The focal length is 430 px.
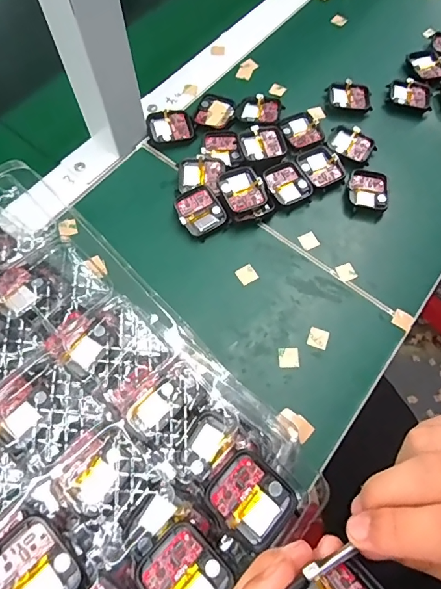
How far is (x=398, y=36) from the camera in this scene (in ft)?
1.600

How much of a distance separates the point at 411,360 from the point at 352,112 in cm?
83.2

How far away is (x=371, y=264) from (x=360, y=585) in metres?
0.250

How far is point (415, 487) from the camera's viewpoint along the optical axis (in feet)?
0.602

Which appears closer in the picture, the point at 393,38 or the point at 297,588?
the point at 297,588

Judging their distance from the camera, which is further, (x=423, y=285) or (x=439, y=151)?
(x=439, y=151)

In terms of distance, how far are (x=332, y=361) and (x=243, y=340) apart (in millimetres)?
72

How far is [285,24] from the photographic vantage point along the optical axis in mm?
490

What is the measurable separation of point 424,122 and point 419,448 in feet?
1.195

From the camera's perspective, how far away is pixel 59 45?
1.061 ft

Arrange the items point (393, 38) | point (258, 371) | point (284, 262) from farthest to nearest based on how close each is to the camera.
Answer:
point (393, 38) → point (284, 262) → point (258, 371)

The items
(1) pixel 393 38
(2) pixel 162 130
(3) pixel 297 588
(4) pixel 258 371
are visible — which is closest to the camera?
(3) pixel 297 588

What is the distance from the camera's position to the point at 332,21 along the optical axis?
49.2 centimetres

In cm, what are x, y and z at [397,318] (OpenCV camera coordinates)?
(14.7, 1.9, 35.3)

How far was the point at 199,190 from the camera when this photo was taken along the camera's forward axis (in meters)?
0.383

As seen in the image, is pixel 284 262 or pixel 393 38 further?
pixel 393 38

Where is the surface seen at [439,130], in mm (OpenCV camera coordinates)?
(229, -171, 432)

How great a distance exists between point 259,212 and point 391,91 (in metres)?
0.214

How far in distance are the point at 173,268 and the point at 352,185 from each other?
0.185 meters

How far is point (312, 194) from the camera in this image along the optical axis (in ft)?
1.286

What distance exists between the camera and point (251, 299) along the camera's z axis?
1.175 ft

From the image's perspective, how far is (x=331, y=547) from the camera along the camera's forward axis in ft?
0.659

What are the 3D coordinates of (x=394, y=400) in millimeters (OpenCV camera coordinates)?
(226, 136, 556)
